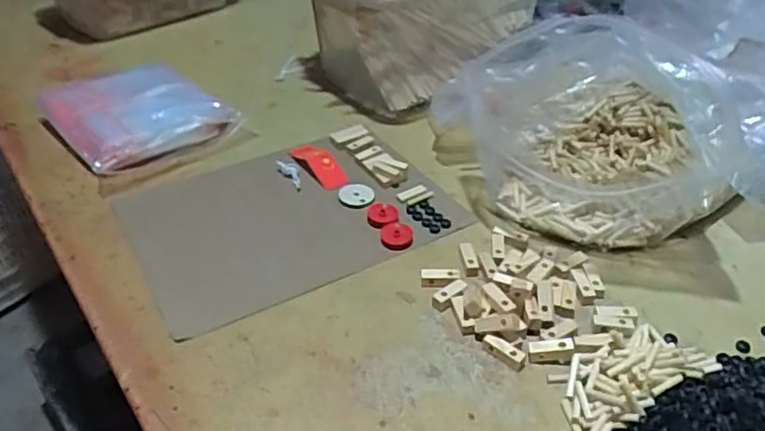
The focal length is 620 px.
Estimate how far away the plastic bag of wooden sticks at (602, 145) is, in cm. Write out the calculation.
Edges: (433, 129), (738, 129)
Real size ≈ 28.2 cm
Apparent size = 738 - 433 = 305 px
Depth = focal length * real size / apparent size = 620 * 28.2 / 305 = 57.3 cm
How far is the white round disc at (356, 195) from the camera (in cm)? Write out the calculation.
Edges: (337, 196), (375, 196)
Real size ≈ 3.5 cm
Apparent size = 375 - 337 = 38 px
Depth = focal length * real size / apparent size = 620 * 3.5 / 38 = 57.1 cm
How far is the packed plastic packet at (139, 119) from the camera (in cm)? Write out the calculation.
Edges: (38, 96), (239, 118)
Real size ≈ 21.8 cm
Apparent size = sqrt((239 - 38)^2 + (118 - 96)^2) = 202 px
Depth = focal length * real size / apparent size = 620 * 21.8 / 202 = 66.9 cm
